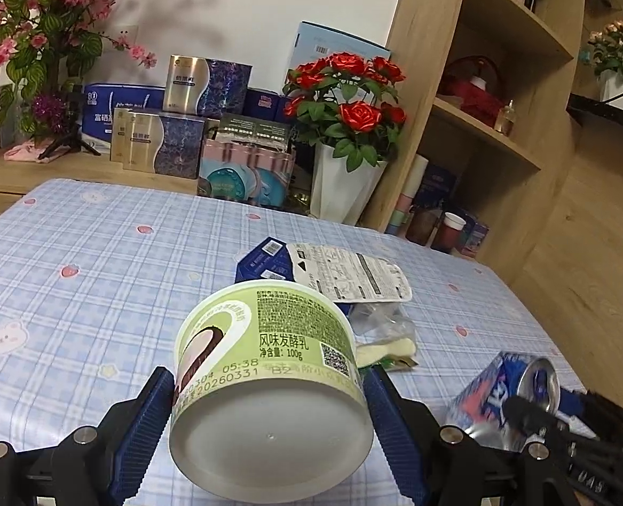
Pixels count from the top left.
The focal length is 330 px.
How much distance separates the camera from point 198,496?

19.5 cm

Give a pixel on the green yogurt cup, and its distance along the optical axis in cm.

269,381, 8.5 cm

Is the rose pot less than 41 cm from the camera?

no

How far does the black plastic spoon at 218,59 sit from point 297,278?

I can't answer that: there isn't a black plastic spoon in the photo.

